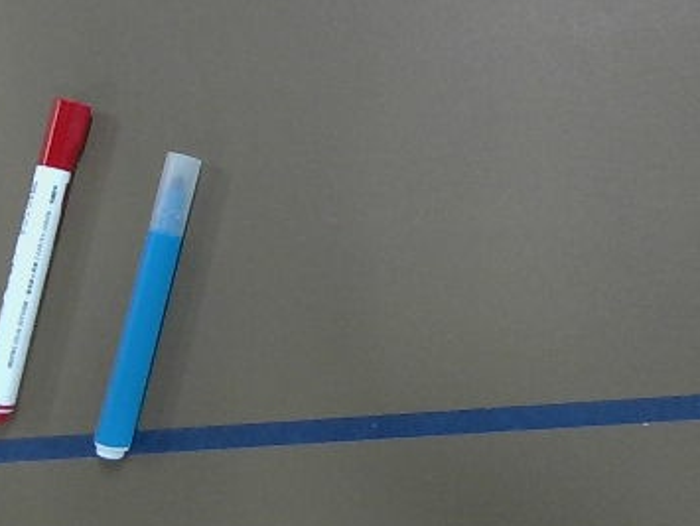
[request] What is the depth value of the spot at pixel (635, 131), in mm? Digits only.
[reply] 380
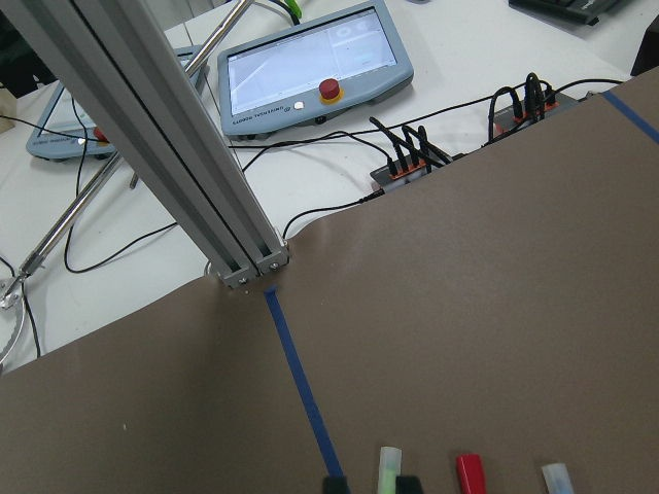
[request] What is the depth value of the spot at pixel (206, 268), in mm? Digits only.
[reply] 574
